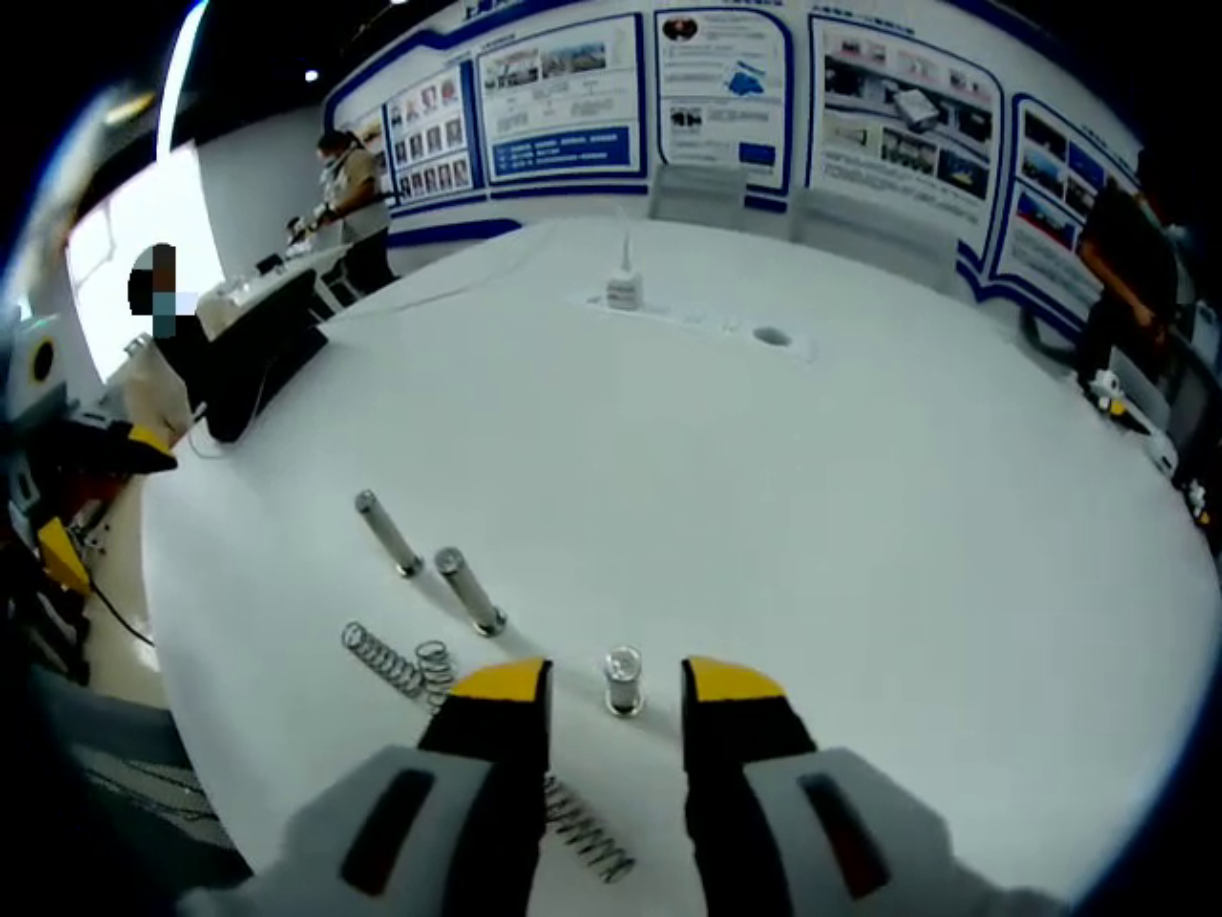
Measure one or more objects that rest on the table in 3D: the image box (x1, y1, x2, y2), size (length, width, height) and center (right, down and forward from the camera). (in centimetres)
silver metal pin: [603, 646, 645, 718]; [1.3, 1.1, 5.7]; [0.5, 8.3, 12.9] cm
silver metal pin: [435, 546, 508, 636]; [1.3, 1.1, 5.7]; [-5.9, 5.9, 15.8] cm
silver metal pin: [355, 489, 424, 579]; [1.7, 0.9, 5.7]; [-11.2, 4.1, 18.1] cm

